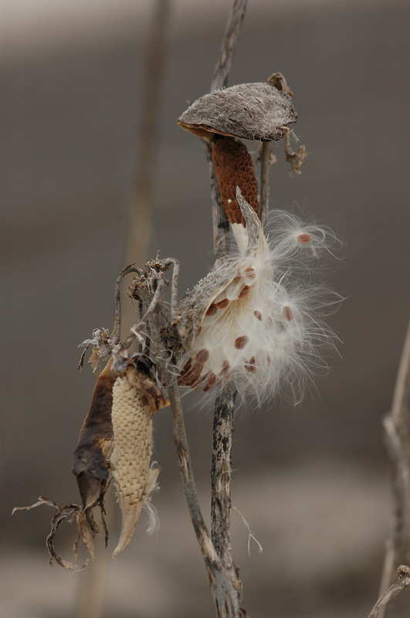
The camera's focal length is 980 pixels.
What distance separates the surface at x=225, y=414 from the pale yellow seed pod located at x=133, y=447?
[A] 12 cm [B] 1 cm [C] 3 cm [D] 6 cm
[D] 6 cm
What's the distance to the open seed pod located at x=241, y=113 from the camera position?
[A] 6 cm [B] 11 cm [C] 44 cm [D] 22 cm
[C] 44 cm
How far is the dried plant stem located at x=221, y=474 from where the picture was taken?
[A] 21 cm [B] 10 cm [C] 45 cm [D] 98 cm
[C] 45 cm
